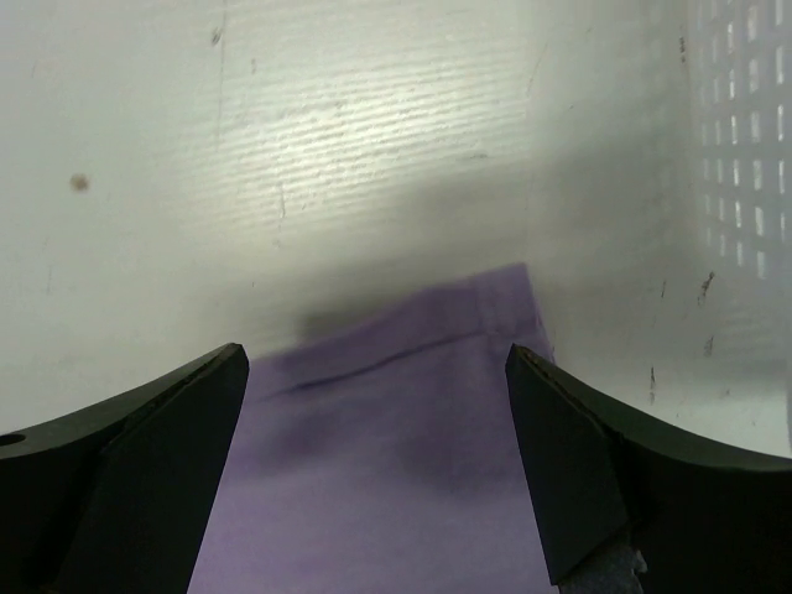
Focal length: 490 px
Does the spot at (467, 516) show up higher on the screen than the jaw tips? no
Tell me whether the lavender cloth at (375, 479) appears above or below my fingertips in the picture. below
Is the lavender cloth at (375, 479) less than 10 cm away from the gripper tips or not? yes
